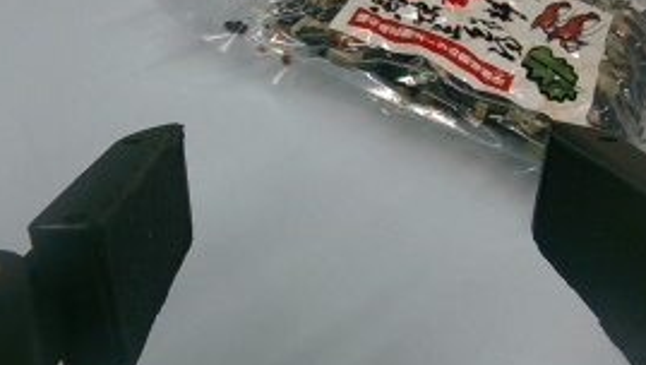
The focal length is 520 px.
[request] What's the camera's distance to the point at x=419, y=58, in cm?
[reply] 22 cm
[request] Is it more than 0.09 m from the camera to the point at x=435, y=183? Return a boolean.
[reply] true
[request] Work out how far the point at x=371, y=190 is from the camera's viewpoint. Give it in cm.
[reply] 20 cm
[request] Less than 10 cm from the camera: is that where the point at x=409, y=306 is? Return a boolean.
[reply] false
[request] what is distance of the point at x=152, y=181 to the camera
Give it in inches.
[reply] 3 in
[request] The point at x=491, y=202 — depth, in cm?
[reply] 21 cm
